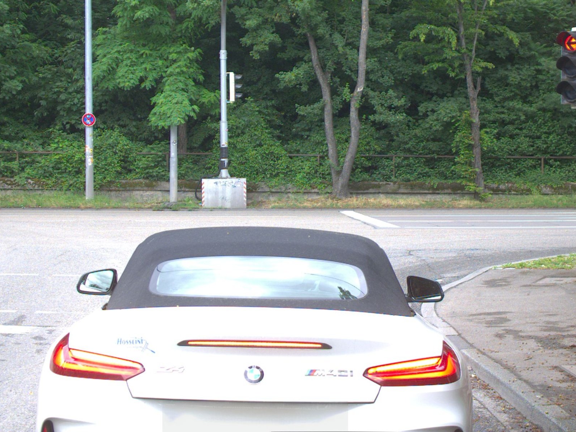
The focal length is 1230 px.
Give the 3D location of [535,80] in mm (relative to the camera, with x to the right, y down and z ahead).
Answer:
(8264, -4483, 41165)

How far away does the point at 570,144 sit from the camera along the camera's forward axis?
41292mm

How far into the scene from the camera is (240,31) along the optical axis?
149 ft

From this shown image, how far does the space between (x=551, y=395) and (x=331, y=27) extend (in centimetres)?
3181

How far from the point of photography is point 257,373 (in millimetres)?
4675

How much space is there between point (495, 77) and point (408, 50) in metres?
3.66

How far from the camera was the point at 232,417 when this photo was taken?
184 inches

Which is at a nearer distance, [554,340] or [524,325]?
[554,340]

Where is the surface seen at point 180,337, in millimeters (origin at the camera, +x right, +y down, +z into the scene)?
(-425, 479, 4887)

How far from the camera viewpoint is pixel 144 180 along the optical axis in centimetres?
4078

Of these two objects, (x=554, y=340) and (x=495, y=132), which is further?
(x=495, y=132)

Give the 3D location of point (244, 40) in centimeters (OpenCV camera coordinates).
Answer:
(-166, -659, 4663)

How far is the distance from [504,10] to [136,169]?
43.8 ft

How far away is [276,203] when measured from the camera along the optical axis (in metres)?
40.2

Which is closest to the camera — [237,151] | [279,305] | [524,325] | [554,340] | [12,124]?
[279,305]

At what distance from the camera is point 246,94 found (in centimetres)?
3954

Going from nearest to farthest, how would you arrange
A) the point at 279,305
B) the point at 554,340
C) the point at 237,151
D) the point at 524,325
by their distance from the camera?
the point at 279,305 < the point at 554,340 < the point at 524,325 < the point at 237,151

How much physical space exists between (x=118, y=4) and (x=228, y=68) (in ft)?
15.9

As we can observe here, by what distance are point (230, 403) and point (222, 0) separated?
35063mm

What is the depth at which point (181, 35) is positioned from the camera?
41.3 metres

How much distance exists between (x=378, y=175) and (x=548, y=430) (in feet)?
111

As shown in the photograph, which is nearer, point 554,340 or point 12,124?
point 554,340

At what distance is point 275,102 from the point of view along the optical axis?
140ft
